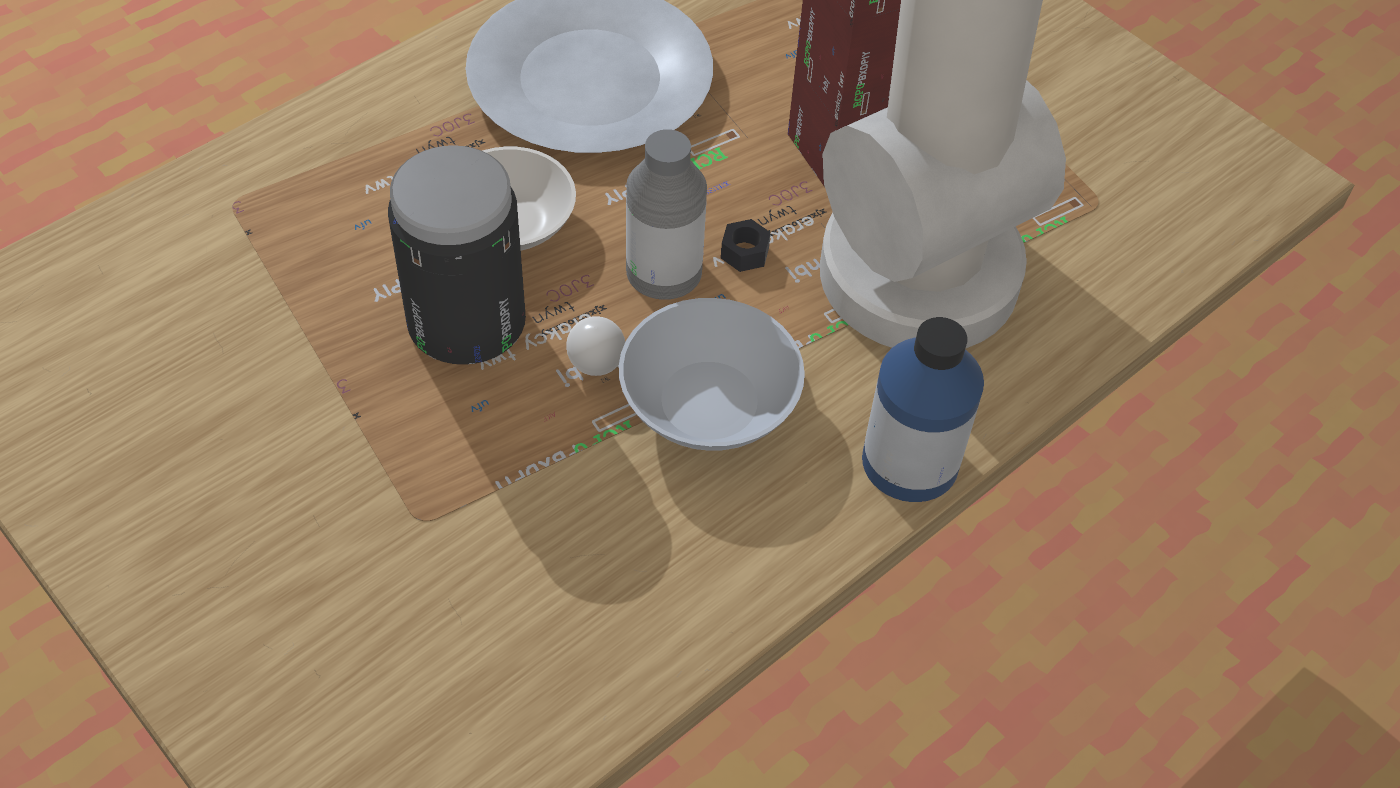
Query: the camera and the bottle @ x=665, y=218 less than 500 mm apart? Yes or no?
Result: No
Query: Is the camera more than 2000 mm away from the jar @ x=458, y=254? Yes or no?
Result: No
Query: farther from camera: pixel x=908, y=381 than the plate @ x=589, y=71? Yes or no?
Result: No
Query: How far does pixel x=894, y=231 lie from the point of view of this shot?
Result: 1045 mm
Query: Distance of pixel x=550, y=70 from the lens?
Result: 1271 mm
Query: please estimate depth for pixel x=878, y=193
Result: 1041 mm
Query: Tell me the distance from the viewpoint to pixel x=371, y=340.
Result: 1112 mm
